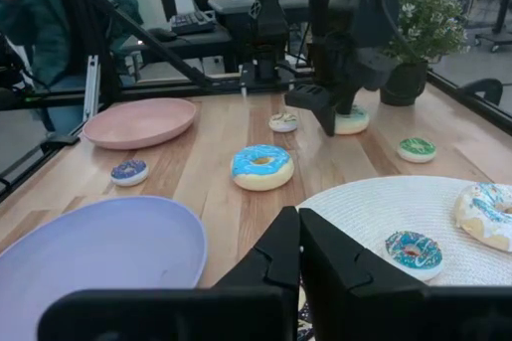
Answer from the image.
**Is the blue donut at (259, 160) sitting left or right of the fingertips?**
left

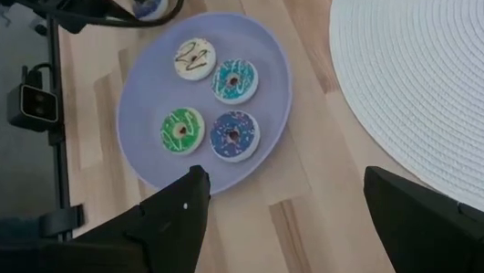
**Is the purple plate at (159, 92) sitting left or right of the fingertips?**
left

